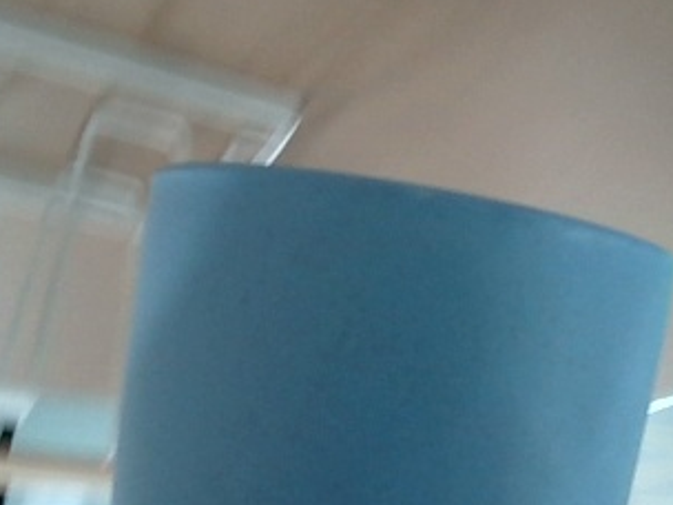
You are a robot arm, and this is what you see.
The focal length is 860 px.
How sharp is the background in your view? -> It's blurry
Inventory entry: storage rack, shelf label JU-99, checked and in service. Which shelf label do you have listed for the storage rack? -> The storage rack's shelf label is JU-99.
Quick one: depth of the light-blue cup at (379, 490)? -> Roughly 9.7 centimeters.
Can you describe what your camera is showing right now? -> A smooth blue object shaped like a cup fills much of the view, with a blurry white rack-like frame and a beige-brown surface behind it.
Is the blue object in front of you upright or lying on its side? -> Roughly upright, slightly tilted in view
